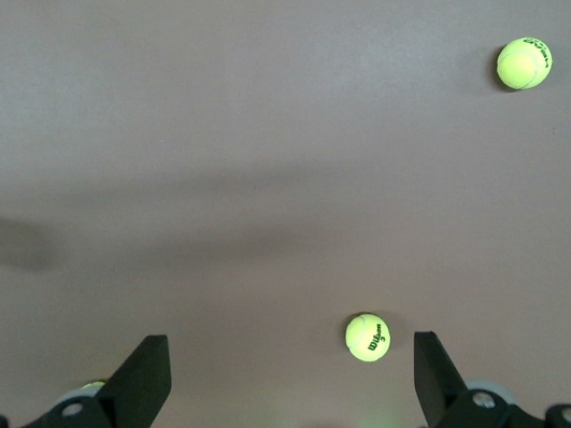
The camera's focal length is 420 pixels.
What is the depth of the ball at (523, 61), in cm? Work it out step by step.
True size ≈ 6.4 cm
Edges: (513, 41), (535, 85)
Size in pixels = √((535 - 513)² + (85 - 41)²) = 49 px
Distance = focal length · true size / size in pixels = 420 · 6.4 / 49 = 54.9 cm
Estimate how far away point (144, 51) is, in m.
0.592
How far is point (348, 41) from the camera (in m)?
0.583
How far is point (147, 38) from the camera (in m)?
0.589
